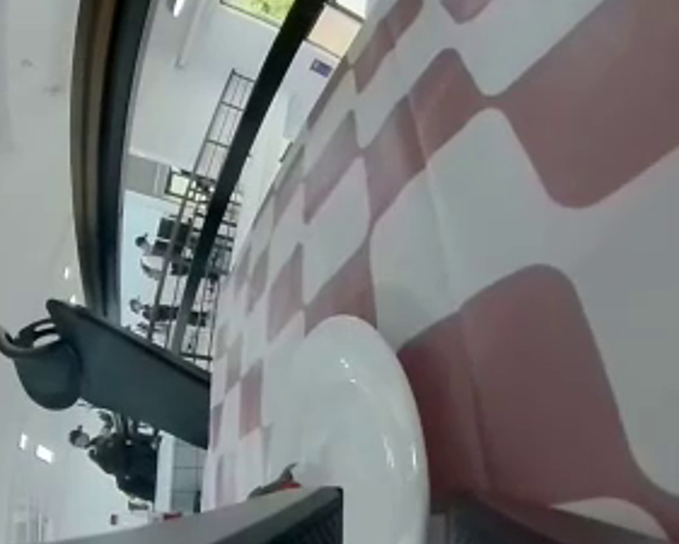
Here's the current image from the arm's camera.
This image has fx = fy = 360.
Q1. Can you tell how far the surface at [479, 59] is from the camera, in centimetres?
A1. About 15 centimetres

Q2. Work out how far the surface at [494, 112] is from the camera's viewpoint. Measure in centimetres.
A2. About 13 centimetres

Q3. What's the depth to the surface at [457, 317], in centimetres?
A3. About 12 centimetres

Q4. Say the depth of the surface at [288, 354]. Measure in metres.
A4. About 0.28 metres

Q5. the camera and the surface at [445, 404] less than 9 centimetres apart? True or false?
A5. False

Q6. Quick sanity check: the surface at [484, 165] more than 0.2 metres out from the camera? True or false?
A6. False

